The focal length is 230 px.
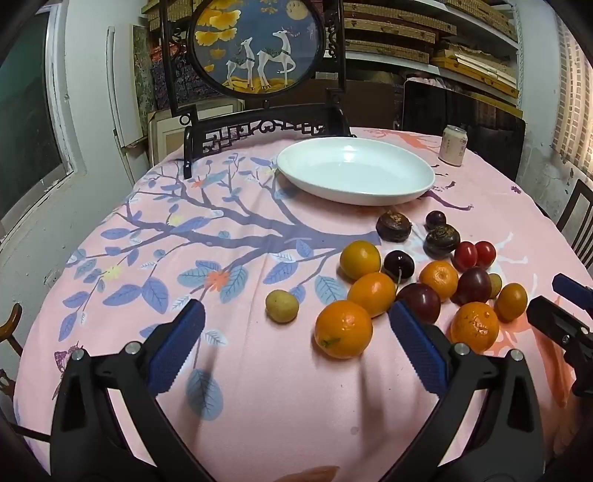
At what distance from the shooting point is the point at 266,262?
0.728 ft

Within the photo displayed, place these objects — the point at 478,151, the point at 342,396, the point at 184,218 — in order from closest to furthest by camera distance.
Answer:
the point at 342,396 → the point at 184,218 → the point at 478,151

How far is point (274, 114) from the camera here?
46.1 cm

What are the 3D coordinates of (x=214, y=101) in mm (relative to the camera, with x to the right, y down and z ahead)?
(-454, -738, 1045)

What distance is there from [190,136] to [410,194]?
41.2 centimetres

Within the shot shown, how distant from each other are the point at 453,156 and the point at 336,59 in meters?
0.361

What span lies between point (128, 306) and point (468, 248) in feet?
1.170

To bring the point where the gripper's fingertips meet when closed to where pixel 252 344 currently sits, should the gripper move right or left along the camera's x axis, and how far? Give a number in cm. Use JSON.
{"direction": "left", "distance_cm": 3.3}

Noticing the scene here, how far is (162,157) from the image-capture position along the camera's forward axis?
47.13 inches

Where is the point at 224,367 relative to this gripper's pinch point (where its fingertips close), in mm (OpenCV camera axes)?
(-52, 61, 9)

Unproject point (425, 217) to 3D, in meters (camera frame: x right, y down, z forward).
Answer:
(0.174, -0.023, 0.273)

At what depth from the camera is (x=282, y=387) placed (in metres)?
0.130

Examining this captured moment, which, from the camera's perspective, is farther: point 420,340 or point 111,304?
point 111,304

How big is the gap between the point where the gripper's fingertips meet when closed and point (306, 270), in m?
0.083

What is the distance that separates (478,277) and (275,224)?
0.227m

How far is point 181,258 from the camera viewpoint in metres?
0.228

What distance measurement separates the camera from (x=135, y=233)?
270 millimetres

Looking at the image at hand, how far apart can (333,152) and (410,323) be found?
392 mm

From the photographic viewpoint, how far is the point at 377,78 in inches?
39.22

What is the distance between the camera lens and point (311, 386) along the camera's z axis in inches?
5.15

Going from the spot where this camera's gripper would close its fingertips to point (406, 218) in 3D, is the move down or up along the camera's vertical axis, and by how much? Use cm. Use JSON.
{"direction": "up", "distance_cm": 5.4}

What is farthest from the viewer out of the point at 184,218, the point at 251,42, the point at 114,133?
the point at 114,133

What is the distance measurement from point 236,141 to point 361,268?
1.541 feet

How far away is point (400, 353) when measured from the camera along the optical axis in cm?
14.3

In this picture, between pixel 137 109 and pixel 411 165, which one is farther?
pixel 137 109

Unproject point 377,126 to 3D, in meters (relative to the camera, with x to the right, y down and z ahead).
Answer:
(0.446, -0.598, 1.100)

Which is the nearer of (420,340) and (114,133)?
(420,340)
